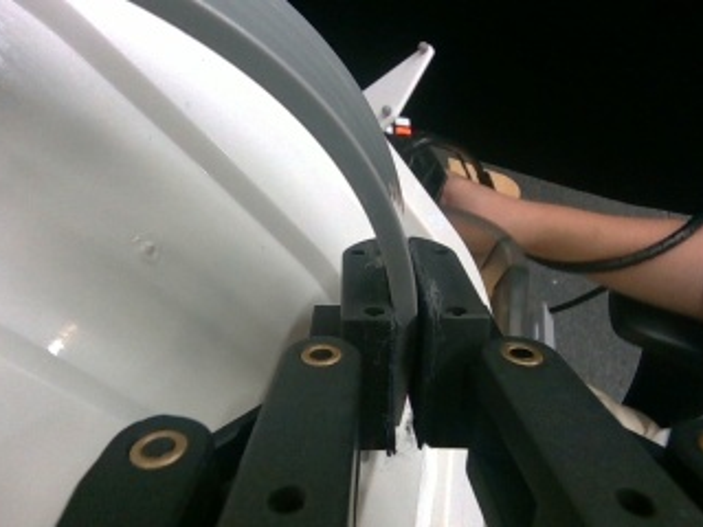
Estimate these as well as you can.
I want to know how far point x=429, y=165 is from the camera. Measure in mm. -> Approximately 355 mm
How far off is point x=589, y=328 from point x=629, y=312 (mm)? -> Approximately 864 mm
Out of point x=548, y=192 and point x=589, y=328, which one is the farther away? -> Point x=548, y=192
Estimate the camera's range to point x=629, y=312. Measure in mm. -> Approximately 451 mm
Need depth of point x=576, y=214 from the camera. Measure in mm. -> Approximately 420 mm
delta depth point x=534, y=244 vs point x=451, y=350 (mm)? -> Approximately 338 mm
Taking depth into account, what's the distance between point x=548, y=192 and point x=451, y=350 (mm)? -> Approximately 1491 mm
